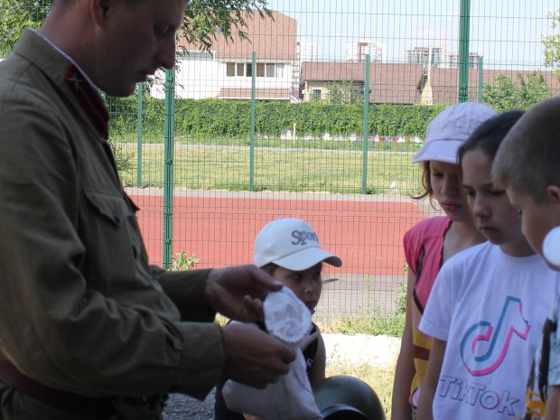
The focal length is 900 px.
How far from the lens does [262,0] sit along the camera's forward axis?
9.05 m

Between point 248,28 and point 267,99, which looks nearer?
point 248,28

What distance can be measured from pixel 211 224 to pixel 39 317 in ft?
45.5

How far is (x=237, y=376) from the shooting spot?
203 centimetres

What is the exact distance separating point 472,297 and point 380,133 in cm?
1147

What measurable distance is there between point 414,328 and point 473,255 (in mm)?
824

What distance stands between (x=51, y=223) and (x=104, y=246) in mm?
204

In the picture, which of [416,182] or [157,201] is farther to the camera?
[157,201]

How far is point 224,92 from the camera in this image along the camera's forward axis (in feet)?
39.4

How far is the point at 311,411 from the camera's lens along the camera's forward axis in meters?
2.99

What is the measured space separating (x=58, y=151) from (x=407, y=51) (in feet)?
21.9

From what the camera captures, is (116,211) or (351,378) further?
(351,378)

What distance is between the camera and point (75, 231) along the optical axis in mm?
1813

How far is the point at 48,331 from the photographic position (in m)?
1.72

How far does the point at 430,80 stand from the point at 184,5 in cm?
688

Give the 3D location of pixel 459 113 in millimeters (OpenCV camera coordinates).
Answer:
(630, -340, 3156)

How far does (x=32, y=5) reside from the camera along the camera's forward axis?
916cm

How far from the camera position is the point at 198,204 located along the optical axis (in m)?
16.7

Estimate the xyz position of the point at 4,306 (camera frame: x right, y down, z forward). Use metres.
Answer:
(-0.54, 0.19, 1.76)

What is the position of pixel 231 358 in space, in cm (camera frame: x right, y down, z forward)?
(-11, 32, 199)

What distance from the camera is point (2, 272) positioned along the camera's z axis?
1.74 m

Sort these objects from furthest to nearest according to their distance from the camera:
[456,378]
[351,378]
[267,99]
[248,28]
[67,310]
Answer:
1. [267,99]
2. [248,28]
3. [351,378]
4. [456,378]
5. [67,310]

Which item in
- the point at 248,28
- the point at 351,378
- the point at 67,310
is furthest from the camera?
the point at 248,28
